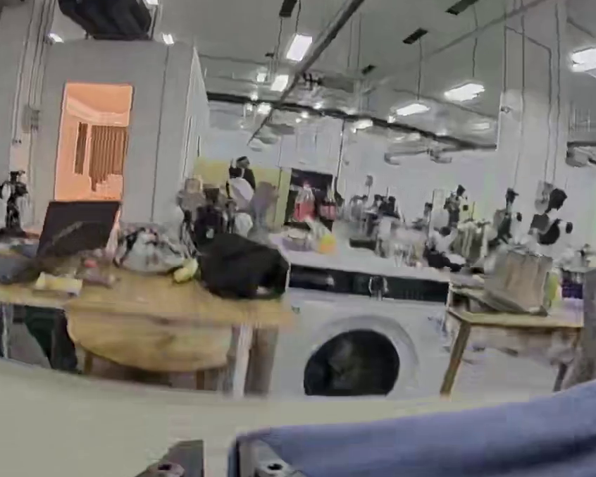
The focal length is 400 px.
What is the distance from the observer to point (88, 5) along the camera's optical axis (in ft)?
13.44

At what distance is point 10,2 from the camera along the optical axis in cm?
396.3

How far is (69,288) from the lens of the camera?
877 millimetres

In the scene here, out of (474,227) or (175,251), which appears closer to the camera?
(175,251)

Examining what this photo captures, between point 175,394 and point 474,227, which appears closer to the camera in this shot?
point 175,394

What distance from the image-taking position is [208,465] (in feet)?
2.04

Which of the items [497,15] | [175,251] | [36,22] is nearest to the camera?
[175,251]

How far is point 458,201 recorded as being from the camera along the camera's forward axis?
21.309 ft

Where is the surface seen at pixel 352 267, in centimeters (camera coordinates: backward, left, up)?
(-126.4, -17.3, -8.9)

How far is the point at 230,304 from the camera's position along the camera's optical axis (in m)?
1.06

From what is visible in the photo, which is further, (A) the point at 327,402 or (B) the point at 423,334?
(B) the point at 423,334

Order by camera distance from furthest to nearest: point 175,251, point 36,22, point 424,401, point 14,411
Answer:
point 36,22
point 175,251
point 424,401
point 14,411

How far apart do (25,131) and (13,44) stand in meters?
1.34

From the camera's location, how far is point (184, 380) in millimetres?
1209

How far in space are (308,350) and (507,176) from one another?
6.31m

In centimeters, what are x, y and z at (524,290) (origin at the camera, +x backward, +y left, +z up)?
(-142.3, -89.0, -18.2)

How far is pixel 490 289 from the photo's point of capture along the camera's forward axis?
5.160 ft

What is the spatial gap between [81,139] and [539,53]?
7663mm

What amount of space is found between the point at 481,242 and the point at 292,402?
5.64 m

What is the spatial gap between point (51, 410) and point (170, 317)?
37.0 cm

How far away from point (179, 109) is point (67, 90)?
5.828ft

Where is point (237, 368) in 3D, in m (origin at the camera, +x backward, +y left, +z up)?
(-1.259, 0.192, -0.428)

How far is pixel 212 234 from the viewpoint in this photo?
2430 mm
